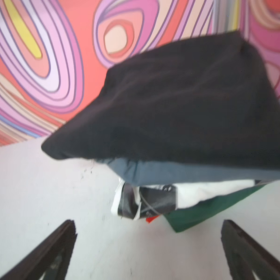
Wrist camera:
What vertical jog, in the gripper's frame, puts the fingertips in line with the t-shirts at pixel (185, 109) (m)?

0.046 metres up

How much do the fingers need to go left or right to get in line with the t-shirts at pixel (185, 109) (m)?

0.037 metres to the right

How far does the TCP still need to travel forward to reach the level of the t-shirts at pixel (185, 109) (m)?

0.077 metres

